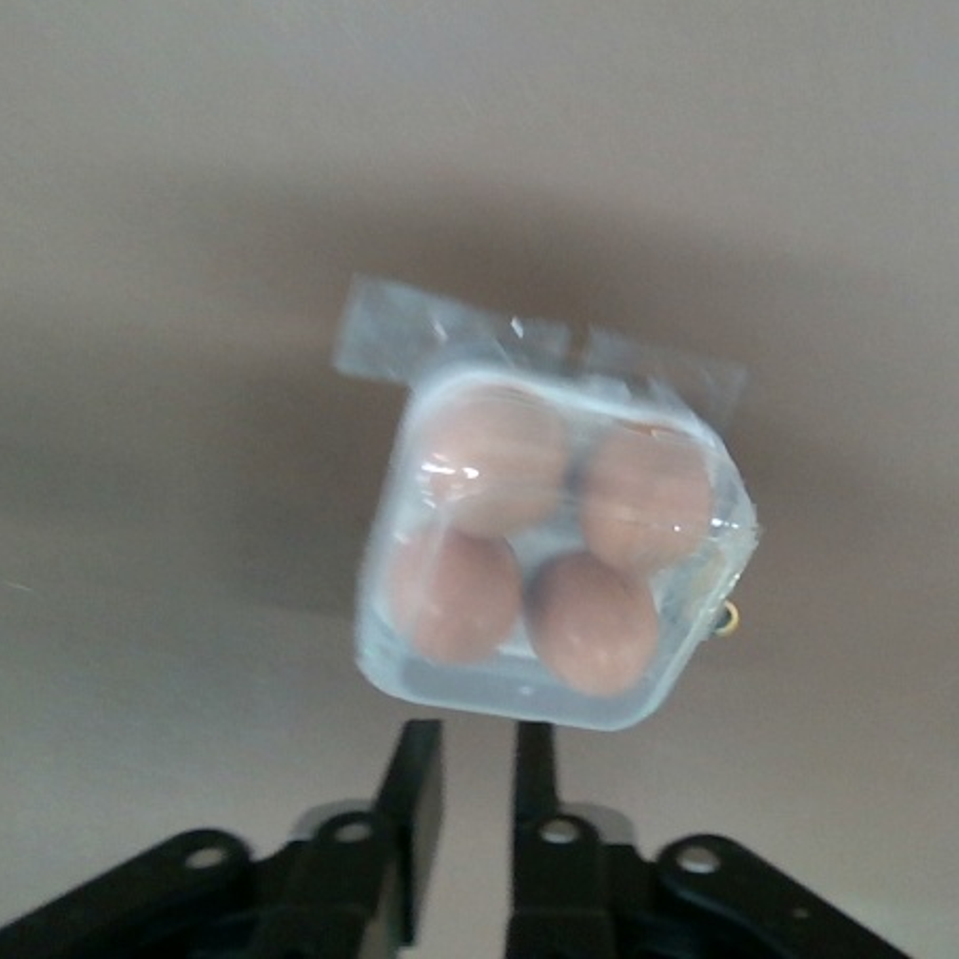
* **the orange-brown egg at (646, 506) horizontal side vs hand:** right
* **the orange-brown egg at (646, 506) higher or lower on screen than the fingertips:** higher
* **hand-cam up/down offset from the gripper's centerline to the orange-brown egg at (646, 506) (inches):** up by 1.8
